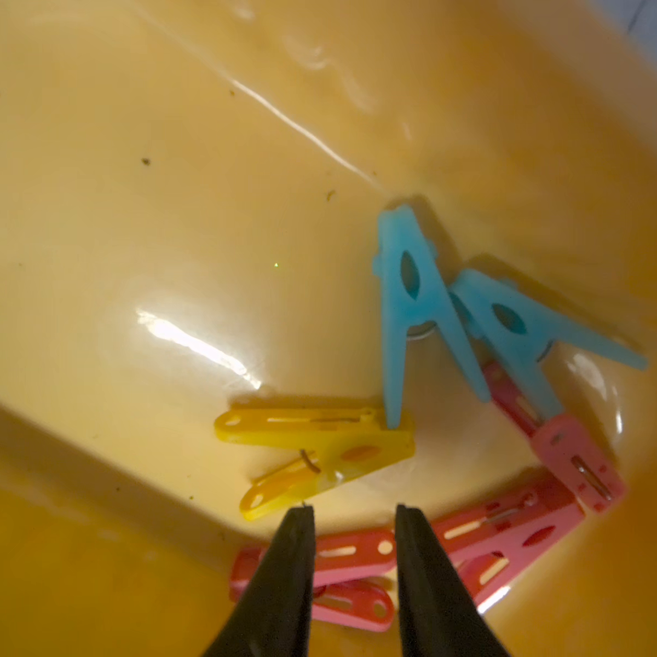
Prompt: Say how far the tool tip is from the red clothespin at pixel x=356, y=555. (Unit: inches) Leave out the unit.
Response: 1.3

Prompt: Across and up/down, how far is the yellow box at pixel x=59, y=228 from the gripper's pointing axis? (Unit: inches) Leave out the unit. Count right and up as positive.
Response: (-3.1, 2.5)

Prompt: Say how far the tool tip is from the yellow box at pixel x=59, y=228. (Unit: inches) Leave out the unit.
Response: 4.3

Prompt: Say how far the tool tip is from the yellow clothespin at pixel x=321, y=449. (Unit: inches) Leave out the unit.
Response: 0.9

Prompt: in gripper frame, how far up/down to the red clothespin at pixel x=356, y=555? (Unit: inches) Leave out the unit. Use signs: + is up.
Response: -1.2

